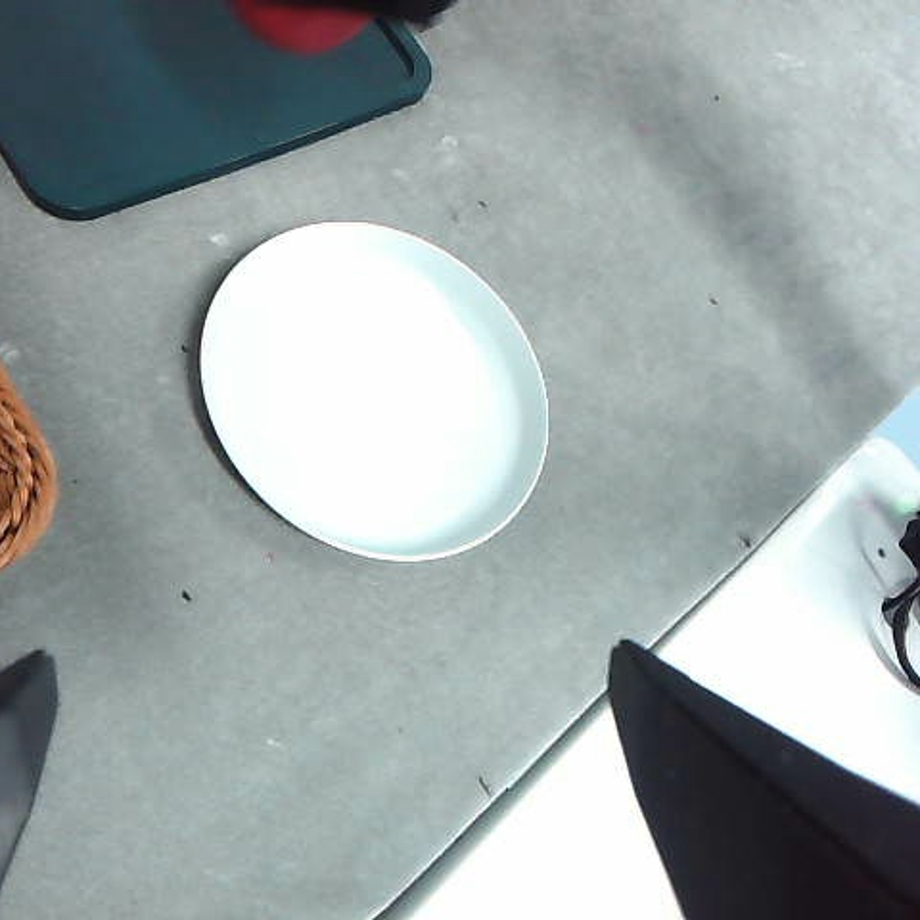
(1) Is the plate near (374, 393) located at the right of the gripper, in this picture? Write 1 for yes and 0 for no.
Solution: 1
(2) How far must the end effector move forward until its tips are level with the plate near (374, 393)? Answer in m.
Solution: 0.331
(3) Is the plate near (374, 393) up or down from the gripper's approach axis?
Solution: down
